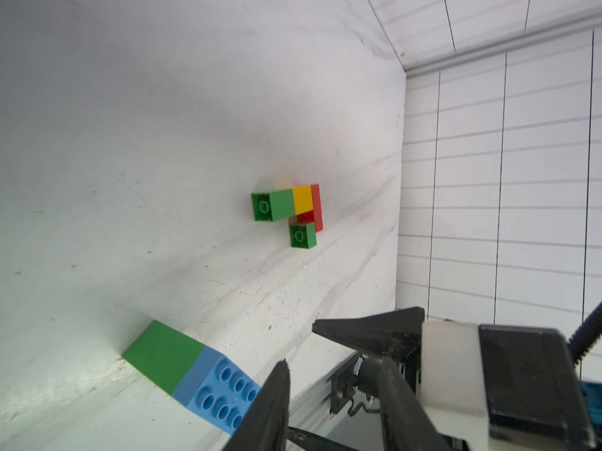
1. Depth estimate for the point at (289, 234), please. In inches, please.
14.2 inches from the camera.
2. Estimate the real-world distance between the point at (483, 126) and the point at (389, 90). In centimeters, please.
Around 27.4 centimeters, point to point.
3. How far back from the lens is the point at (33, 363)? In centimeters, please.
It's 17.5 centimeters away.
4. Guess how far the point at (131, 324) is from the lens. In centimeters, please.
About 21.5 centimeters.
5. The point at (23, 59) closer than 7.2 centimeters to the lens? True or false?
false
